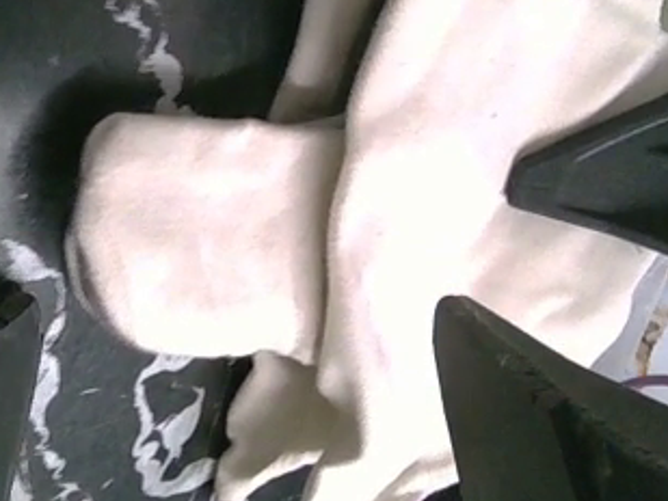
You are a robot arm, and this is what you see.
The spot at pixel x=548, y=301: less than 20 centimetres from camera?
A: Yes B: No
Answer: B: No
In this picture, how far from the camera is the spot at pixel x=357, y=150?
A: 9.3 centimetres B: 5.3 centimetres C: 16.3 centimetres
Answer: C: 16.3 centimetres
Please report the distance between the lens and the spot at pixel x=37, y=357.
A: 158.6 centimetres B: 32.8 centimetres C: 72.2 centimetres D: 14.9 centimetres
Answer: D: 14.9 centimetres
